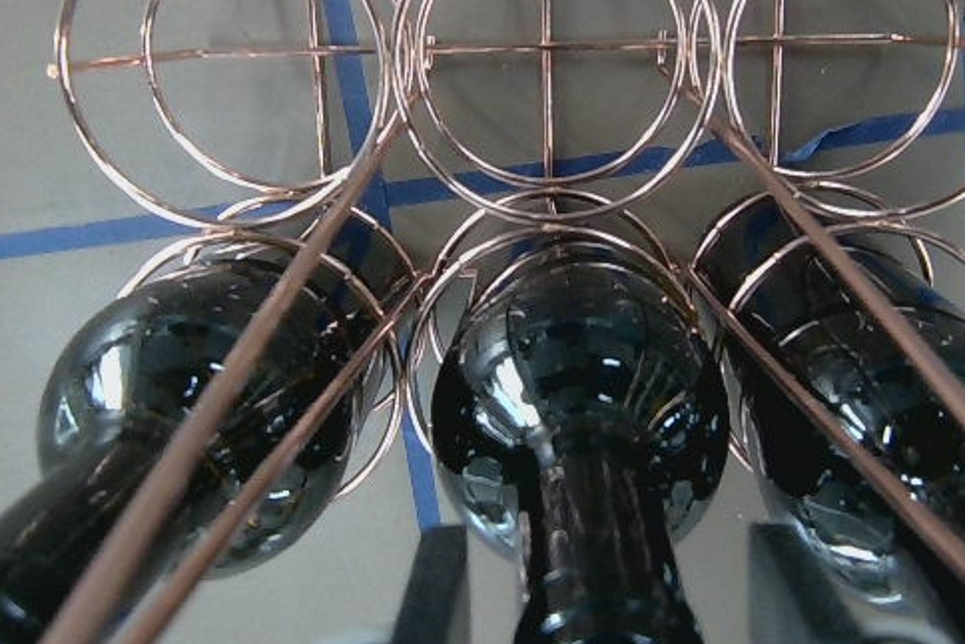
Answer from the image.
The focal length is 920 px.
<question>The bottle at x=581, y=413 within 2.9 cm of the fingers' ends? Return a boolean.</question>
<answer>False</answer>
